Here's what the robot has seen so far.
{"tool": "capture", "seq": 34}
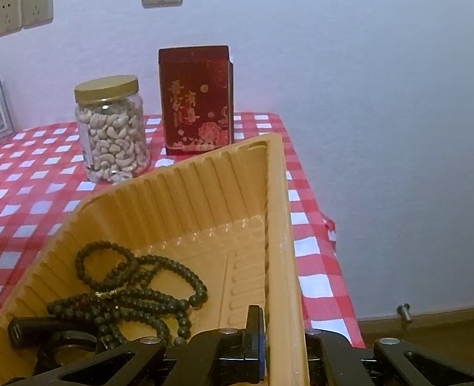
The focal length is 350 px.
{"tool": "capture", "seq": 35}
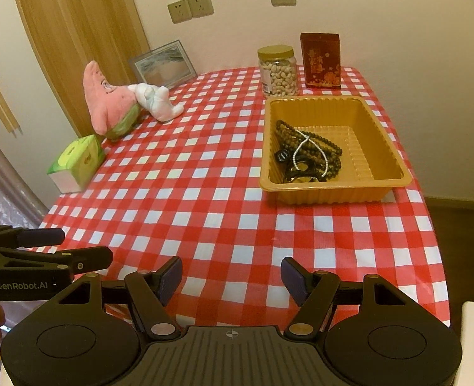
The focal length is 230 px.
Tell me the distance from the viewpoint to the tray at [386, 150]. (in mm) 308 millimetres.
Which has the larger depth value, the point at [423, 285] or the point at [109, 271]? The more distant is the point at [109, 271].
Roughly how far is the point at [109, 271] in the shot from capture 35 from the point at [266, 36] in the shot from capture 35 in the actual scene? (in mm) About 848 millimetres apart.
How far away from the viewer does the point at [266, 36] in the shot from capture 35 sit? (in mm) About 709 millimetres from the camera.
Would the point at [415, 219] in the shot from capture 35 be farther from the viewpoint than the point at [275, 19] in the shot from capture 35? no
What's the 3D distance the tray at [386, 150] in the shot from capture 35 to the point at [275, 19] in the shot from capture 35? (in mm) Around 645 millimetres.
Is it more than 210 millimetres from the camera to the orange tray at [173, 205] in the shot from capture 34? yes
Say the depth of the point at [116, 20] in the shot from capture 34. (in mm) Roughly 657 millimetres from the viewpoint.
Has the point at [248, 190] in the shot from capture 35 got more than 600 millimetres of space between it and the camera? no
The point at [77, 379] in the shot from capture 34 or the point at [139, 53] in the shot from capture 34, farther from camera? I'd go with the point at [139, 53] in the shot from capture 34.
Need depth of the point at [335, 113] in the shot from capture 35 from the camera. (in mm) Its depth is about 445 millimetres.
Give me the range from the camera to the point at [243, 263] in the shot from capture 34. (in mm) Roughly 247 millimetres from the viewpoint.
